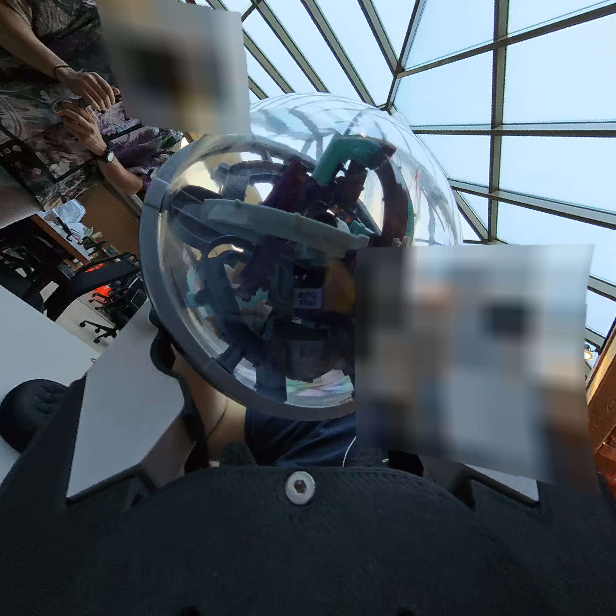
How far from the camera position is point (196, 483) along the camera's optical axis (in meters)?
0.051

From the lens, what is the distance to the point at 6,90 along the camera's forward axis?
0.759 metres

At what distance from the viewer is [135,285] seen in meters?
4.019

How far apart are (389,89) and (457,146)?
5.501ft

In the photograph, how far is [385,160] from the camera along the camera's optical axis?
104mm

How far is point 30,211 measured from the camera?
0.948 m

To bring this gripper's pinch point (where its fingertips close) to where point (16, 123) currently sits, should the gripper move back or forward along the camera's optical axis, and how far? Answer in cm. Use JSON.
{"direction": "forward", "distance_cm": 64.3}

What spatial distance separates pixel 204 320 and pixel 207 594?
2.97 inches

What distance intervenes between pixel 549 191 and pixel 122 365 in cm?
444.9

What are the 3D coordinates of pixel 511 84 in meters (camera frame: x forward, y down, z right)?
(2.886, -2.491, 2.276)

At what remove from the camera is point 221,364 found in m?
0.099

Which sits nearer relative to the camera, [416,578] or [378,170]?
[416,578]

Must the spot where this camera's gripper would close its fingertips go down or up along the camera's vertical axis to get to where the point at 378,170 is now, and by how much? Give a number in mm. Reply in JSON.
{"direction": "up", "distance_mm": 41}

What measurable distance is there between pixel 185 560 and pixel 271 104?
5.66 inches

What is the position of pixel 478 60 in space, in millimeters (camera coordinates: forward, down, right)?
(3070, -2936, 2022)

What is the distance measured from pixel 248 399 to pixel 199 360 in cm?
2.5

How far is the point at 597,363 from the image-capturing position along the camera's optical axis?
255.3cm

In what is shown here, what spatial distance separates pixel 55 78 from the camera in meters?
0.752

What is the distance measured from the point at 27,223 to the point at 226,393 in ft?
5.836

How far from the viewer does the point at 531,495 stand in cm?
5.2

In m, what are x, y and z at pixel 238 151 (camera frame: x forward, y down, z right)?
(0.101, -0.061, -0.027)

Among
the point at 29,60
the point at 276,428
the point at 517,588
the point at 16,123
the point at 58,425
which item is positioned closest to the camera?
the point at 517,588

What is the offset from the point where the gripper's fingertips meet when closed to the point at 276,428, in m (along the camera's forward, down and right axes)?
(0.202, 0.180, -0.043)

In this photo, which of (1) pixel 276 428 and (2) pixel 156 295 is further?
(1) pixel 276 428

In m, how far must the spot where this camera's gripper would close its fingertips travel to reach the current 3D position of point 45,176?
1.261

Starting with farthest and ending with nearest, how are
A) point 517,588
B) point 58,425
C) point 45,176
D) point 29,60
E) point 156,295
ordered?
point 45,176, point 29,60, point 156,295, point 58,425, point 517,588

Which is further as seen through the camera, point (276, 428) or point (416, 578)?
point (276, 428)
